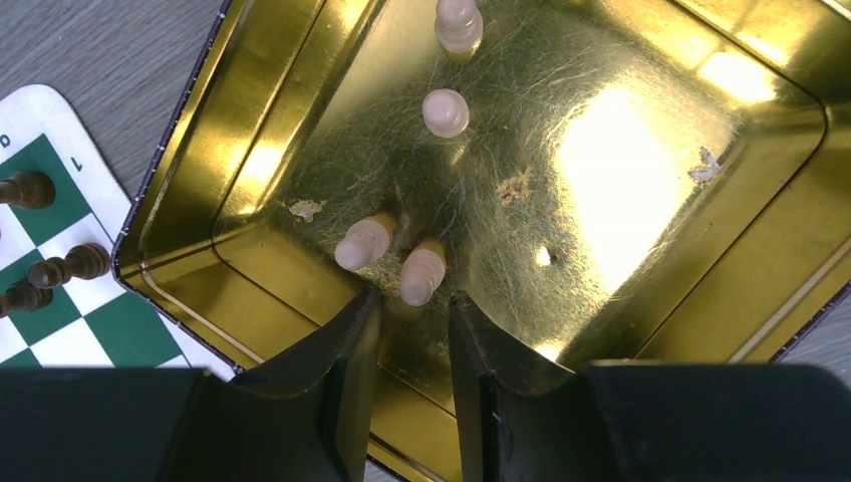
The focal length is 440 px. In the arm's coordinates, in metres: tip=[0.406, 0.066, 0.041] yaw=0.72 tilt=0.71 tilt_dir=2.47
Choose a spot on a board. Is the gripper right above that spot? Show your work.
Board: at (98, 328)
Spot straight below the gripper: (411, 298)
Gap right in the image ≈ -0.153 m
Gap up in the image ≈ -0.029 m
Image right, in the arm's axes = (cos(yaw), sin(yaw)) = (cos(0.72), sin(0.72)) = (0.752, 0.659)
Image up, in the arm's axes = (-sin(yaw), cos(yaw)) = (-0.659, 0.752)
Move = gap right × image right + gap up × image up = -0.153 × (0.752, 0.659) + (-0.029) × (-0.659, 0.752) = (-0.096, -0.123) m
Goal = tip + move = (0.406, 0.066) + (-0.096, -0.123) = (0.310, -0.057) m
Length of the move = √((-0.096)² + (-0.123)²) = 0.156 m
Lined up (within 0.02 m)? 0.156 ≥ 0.02, so no
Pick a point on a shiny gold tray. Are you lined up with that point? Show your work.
Shiny gold tray: at (633, 253)
Spot straight below the gripper: (411, 298)
Gap right in the image ≈ 0.078 m
Gap up in the image ≈ 0.013 m
Image right, in the arm's axes = (cos(yaw), sin(yaw)) = (cos(0.72), sin(0.72)) = (0.752, 0.659)
Image up, in the arm's axes = (-sin(yaw), cos(yaw)) = (-0.659, 0.752)
Move = gap right × image right + gap up × image up = 0.078 × (0.752, 0.659) + 0.013 × (-0.659, 0.752) = (0.050, 0.061) m
Goal = tip + move = (0.406, 0.066) + (0.050, 0.061) = (0.456, 0.127) m
Length of the move = √(0.050² + 0.061²) = 0.079 m
Lined up (within 0.02 m)? 0.079 ≥ 0.02, so no
